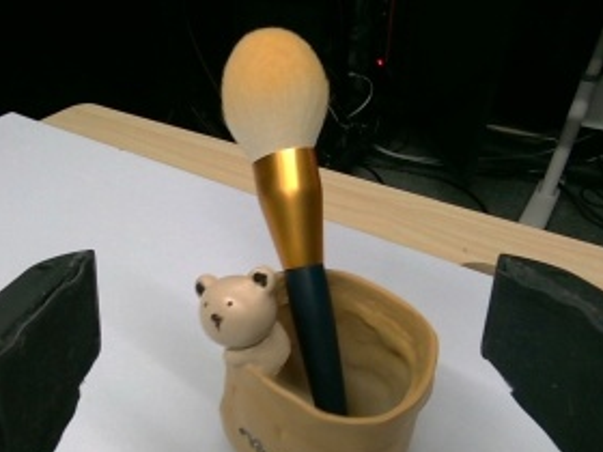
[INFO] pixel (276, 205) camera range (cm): 18.3
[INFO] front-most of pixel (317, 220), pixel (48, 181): pixel (317, 220)
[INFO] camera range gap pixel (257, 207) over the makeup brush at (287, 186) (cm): 18.9
